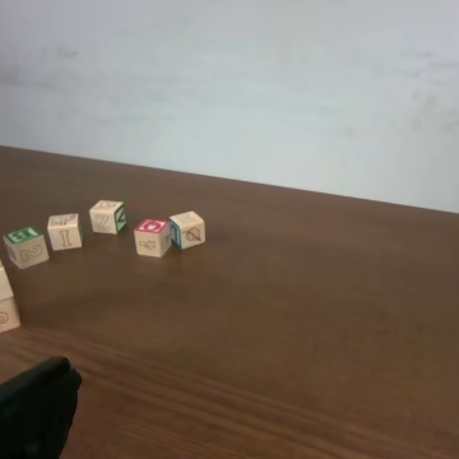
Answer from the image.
The straight-line distance between the gripper tips and the numeral block at pixel (26, 244) is 0.42 meters.
